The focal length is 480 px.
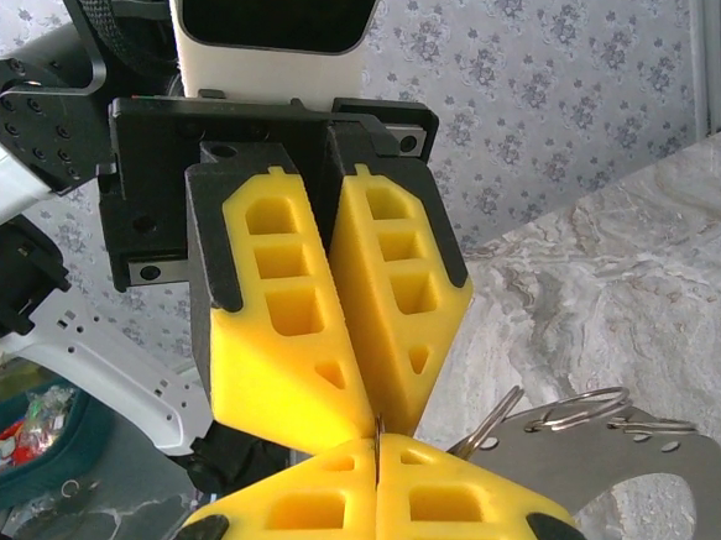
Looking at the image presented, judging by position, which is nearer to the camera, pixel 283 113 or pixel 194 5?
pixel 194 5

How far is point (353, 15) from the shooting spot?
0.369 feet

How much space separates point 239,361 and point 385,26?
608 mm

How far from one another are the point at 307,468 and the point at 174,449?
460 millimetres

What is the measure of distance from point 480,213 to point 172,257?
2.219 feet

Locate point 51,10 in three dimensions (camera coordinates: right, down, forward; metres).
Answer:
(-0.352, -0.296, 0.559)

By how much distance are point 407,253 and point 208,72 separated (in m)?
0.07

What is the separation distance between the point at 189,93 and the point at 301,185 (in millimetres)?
43

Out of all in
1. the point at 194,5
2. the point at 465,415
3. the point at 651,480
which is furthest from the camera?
the point at 465,415

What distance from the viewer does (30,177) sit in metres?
0.24

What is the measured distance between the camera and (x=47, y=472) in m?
0.73

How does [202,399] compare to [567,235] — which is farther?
[567,235]

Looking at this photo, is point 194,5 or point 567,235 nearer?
point 194,5

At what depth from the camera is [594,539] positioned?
1.278ft

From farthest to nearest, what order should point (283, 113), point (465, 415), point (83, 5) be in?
point (465, 415), point (83, 5), point (283, 113)

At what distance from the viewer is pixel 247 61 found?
12.0cm

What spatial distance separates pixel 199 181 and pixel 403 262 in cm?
4.9

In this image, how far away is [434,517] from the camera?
7.2 cm

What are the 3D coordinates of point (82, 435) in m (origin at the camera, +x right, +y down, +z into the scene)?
(-0.427, 0.255, 0.740)

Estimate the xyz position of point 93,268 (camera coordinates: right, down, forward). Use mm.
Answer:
(-403, -2, 733)

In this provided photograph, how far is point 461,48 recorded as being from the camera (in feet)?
2.07

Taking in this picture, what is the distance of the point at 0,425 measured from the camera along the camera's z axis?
81.2 centimetres

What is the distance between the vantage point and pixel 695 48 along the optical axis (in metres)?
0.66
